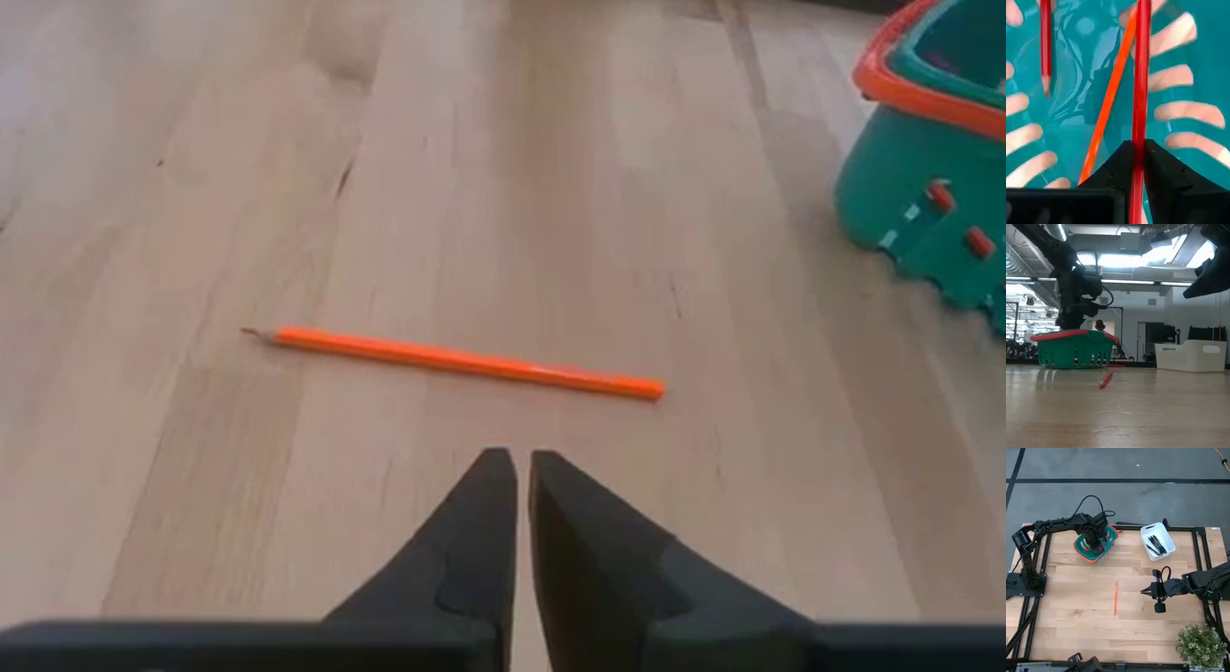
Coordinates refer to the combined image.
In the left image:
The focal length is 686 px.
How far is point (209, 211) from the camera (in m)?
0.32
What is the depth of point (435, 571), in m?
0.07
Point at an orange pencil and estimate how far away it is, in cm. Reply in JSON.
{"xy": [464, 362], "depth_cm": 28.1}
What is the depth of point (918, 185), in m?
0.32
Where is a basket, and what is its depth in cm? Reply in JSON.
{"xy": [978, 211], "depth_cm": 31.0}
